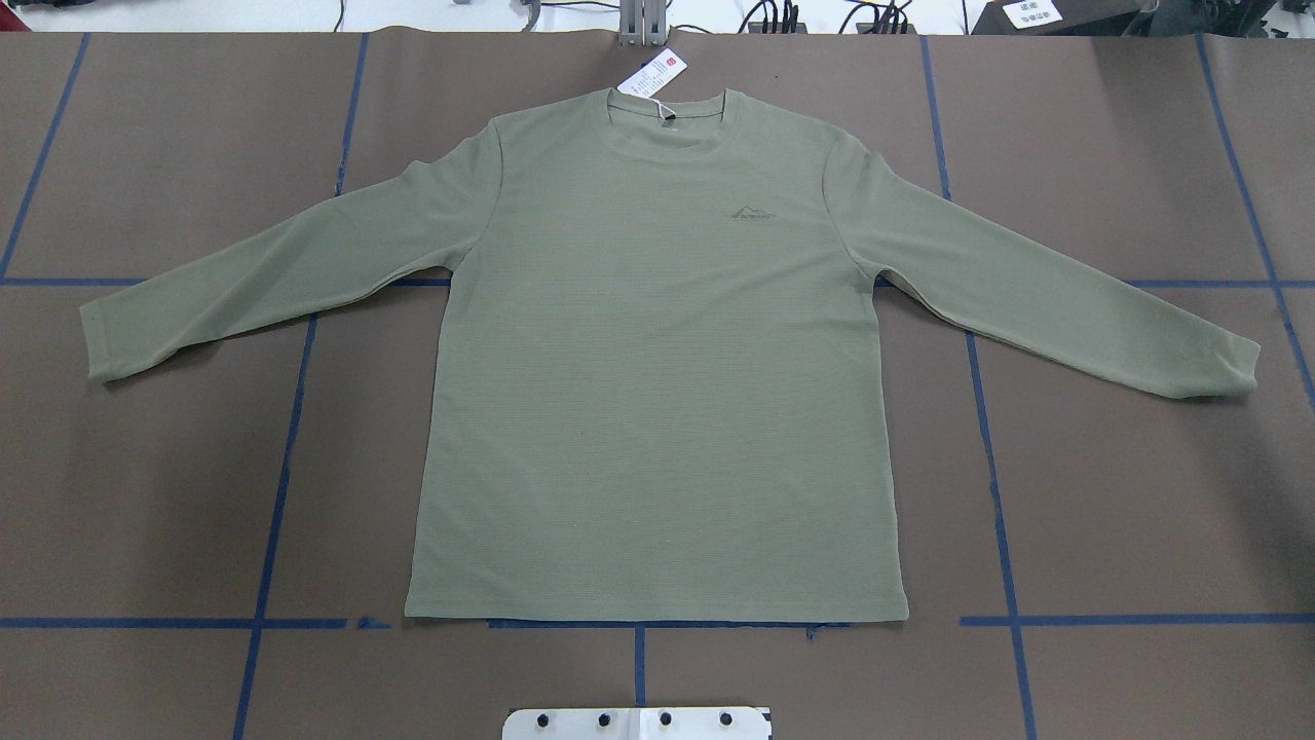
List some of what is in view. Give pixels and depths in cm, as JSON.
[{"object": "olive green long-sleeve shirt", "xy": [659, 385], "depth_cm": 85.2}, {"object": "white paper hang tag", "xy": [655, 73], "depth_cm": 101.3}, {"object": "black labelled box", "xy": [1013, 17], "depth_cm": 110.4}, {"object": "aluminium frame post", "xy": [642, 22], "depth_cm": 98.7}]
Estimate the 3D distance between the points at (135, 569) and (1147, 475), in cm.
112.2
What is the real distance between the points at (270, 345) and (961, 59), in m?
1.004
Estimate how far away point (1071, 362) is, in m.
0.860
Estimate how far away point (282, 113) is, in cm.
98.3
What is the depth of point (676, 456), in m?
0.821
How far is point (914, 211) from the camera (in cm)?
93.9
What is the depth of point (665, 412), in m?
0.835
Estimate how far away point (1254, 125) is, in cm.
99.7
